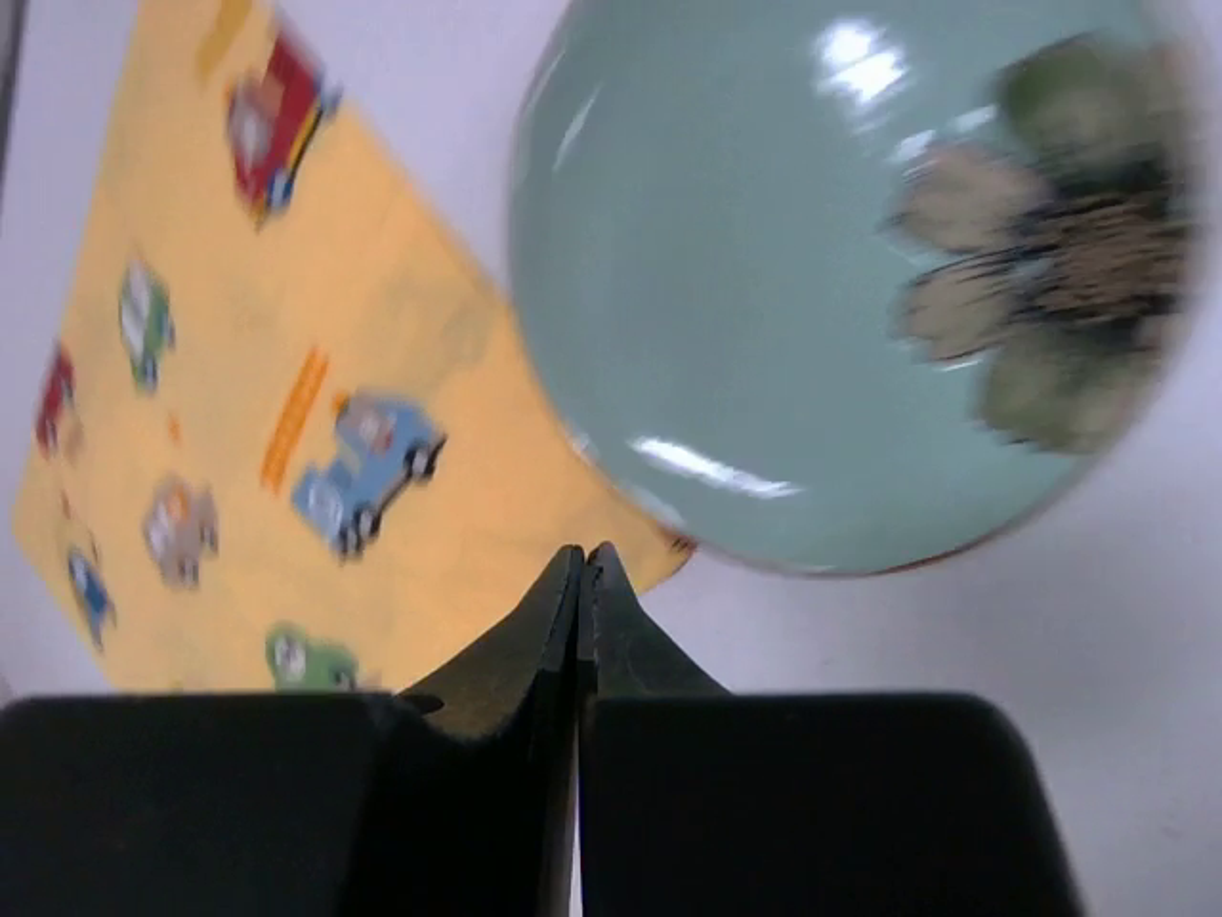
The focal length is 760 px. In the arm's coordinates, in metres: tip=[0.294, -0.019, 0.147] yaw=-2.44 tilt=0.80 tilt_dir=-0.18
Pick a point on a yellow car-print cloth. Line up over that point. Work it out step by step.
Yellow car-print cloth: at (302, 476)
Going straight down, the gripper lands at: (803, 433)
Error right in the image ≈ -0.262 m
Error up in the image ≈ -0.054 m
Image right, in the arm's axes = (cos(yaw), sin(yaw)) = (cos(-2.44), sin(-2.44)) = (-0.764, -0.645)
Image up, in the arm's axes = (-sin(yaw), cos(yaw)) = (0.645, -0.764)
Move = error right × image right + error up × image up = -0.262 × (-0.764, -0.645) + (-0.054) × (0.645, -0.764) = (0.165, 0.210) m
New position = tip + move = (0.294, -0.019) + (0.165, 0.210) = (0.459, 0.191) m
Distance to move = √(0.165² + 0.210²) = 0.267 m
Lined up already (within 0.02 m)? 0.267 ≥ 0.02, so no
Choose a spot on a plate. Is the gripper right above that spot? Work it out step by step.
Plate: at (846, 258)
Going straight down, the gripper lands at: (803, 433)
Error right in the image ≈ 0.011 m
Error up in the image ≈ 0.055 m
Image right, in the arm's axes = (cos(yaw), sin(yaw)) = (cos(-2.44), sin(-2.44)) = (-0.764, -0.645)
Image up, in the arm's axes = (-sin(yaw), cos(yaw)) = (0.645, -0.764)
Move = error right × image right + error up × image up = 0.011 × (-0.764, -0.645) + 0.055 × (0.645, -0.764) = (0.027, -0.049) m
New position = tip + move = (0.294, -0.019) + (0.027, -0.049) = (0.321, -0.068) m
Distance to move = √(0.027² + (-0.049)²) = 0.056 m
Lined up (within 0.02 m)? 0.056 ≥ 0.02, so no
